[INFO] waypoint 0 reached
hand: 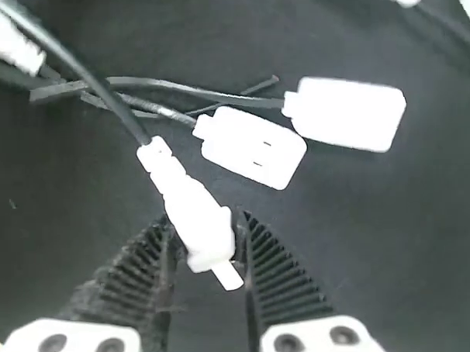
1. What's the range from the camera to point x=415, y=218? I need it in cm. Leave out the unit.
22.6
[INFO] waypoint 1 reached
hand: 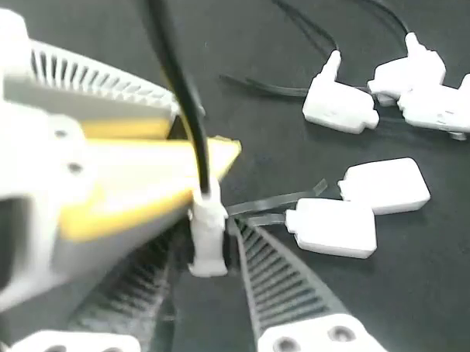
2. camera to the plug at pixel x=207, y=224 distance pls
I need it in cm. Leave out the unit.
11.6
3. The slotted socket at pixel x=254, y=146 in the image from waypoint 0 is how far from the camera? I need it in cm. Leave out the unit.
18.2
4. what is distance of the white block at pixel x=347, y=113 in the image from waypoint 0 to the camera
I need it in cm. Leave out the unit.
17.8
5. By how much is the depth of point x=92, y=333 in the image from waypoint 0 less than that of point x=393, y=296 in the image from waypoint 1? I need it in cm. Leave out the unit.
15.5
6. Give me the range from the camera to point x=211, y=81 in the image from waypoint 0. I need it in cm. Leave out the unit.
18.7
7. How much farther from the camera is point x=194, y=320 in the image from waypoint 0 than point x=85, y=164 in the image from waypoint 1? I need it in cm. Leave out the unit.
16.8
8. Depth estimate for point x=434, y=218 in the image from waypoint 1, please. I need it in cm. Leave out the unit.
25.4
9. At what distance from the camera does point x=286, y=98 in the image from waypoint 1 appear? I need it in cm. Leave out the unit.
31.2
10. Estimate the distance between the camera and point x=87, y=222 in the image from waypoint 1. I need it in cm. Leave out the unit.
7.5
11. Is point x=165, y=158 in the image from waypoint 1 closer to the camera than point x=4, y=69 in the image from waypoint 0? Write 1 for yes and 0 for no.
1
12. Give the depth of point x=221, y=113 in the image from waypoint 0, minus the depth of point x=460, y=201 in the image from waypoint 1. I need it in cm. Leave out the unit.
-8.1
